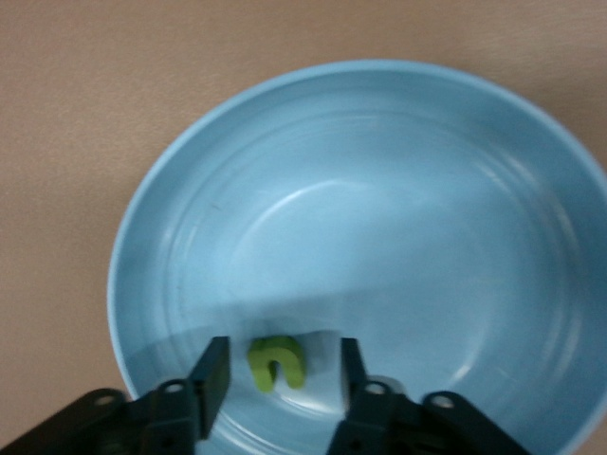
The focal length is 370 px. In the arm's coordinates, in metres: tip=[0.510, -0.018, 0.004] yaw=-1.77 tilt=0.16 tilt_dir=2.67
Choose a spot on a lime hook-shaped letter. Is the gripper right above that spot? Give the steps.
Lime hook-shaped letter: at (276, 361)
Spot straight below the gripper: (283, 370)
Gap right in the image ≈ -0.004 m
Gap up in the image ≈ 0.000 m
Image right, in the arm's axes = (cos(yaw), sin(yaw)) = (cos(-1.77), sin(-1.77)) = (-0.198, -0.980)
Image up, in the arm's axes = (-sin(yaw), cos(yaw)) = (0.980, -0.198)
Move = gap right × image right + gap up × image up = -0.004 × (-0.198, -0.980) + 0.000 × (0.980, -0.198) = (0.001, 0.004) m
Goal = tip + move = (0.510, -0.018) + (0.001, 0.004) = (0.511, -0.014) m
Length of the move = √(0.001² + 0.004²) = 0.004 m
Lined up (within 0.02 m)? 0.004 < 0.02, so yes
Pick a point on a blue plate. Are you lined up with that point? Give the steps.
Blue plate: at (398, 219)
Spot straight below the gripper: (283, 370)
Gap right in the image ≈ 0.049 m
Gap up in the image ≈ 0.068 m
Image right, in the arm's axes = (cos(yaw), sin(yaw)) = (cos(-1.77), sin(-1.77)) = (-0.198, -0.980)
Image up, in the arm's axes = (-sin(yaw), cos(yaw)) = (0.980, -0.198)
Move = gap right × image right + gap up × image up = 0.049 × (-0.198, -0.980) + 0.068 × (0.980, -0.198) = (0.057, -0.061) m
Goal = tip + move = (0.510, -0.018) + (0.057, -0.061) = (0.567, -0.079) m
Length of the move = √(0.057² + (-0.061)²) = 0.083 m
Lined up (within 0.02 m)? 0.083 ≥ 0.02, so no
